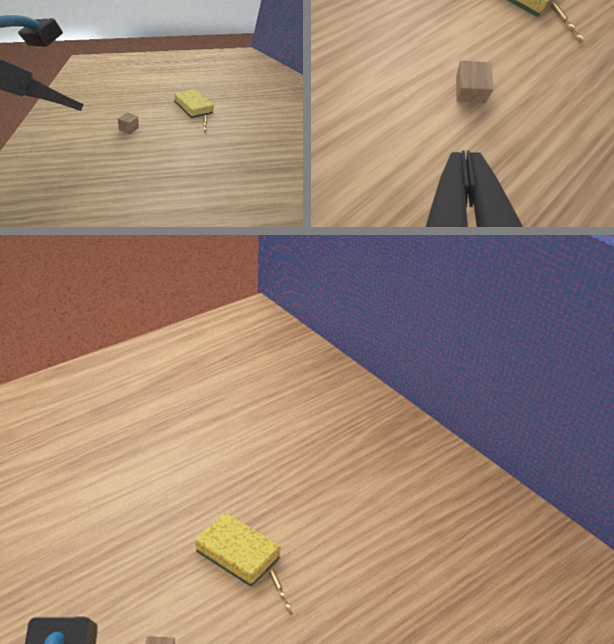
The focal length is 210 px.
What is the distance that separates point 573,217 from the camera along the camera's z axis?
0.210 meters

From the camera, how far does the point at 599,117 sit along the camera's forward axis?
0.839ft

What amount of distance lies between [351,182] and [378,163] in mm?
28

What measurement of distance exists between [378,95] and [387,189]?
0.095 metres

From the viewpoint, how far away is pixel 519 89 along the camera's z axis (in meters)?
0.253

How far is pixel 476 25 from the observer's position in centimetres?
27.8

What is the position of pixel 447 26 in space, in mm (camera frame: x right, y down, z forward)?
(-19, -110, 270)

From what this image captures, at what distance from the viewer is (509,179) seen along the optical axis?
0.698 feet

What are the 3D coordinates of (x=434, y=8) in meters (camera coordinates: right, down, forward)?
(-0.037, -0.138, 0.278)

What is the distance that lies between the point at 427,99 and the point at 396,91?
34 millimetres

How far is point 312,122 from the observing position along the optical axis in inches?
7.90

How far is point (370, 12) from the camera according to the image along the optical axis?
26.0 cm

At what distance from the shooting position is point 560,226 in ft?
0.672

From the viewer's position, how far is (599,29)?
309 millimetres

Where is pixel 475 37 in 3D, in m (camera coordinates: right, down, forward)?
(0.016, -0.097, 0.271)
